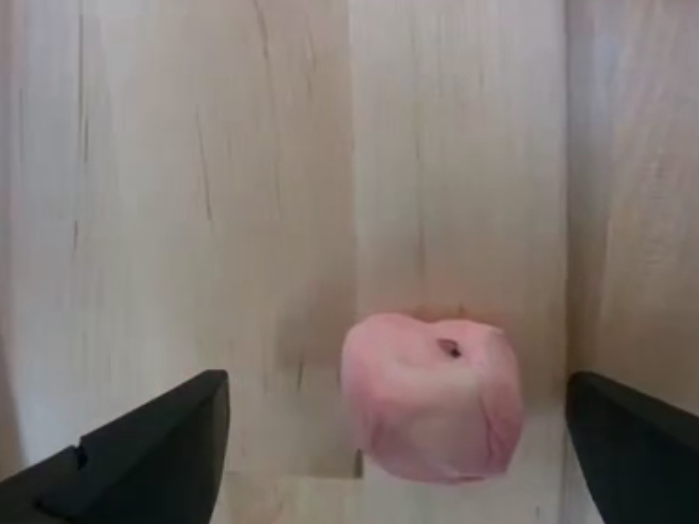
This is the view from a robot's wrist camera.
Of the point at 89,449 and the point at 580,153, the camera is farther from the point at 580,153.
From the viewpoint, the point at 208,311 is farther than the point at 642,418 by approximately 3.2 cm.
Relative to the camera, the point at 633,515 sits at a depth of 8.5 cm.
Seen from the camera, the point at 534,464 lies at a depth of 11.4 cm.
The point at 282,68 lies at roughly 10.4 cm from the camera.
